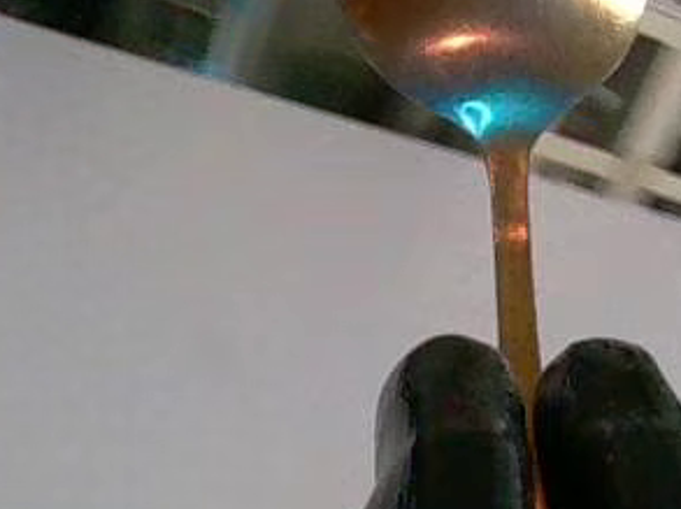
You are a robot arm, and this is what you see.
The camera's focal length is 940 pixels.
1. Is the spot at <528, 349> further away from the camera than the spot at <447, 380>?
yes
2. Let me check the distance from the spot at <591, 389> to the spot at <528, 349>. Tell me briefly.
Looks like 0.023 m.
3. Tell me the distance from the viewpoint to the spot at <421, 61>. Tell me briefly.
Somewhere near 0.130 m.
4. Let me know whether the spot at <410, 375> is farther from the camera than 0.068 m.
yes
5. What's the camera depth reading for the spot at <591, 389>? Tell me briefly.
It's 0.084 m away.
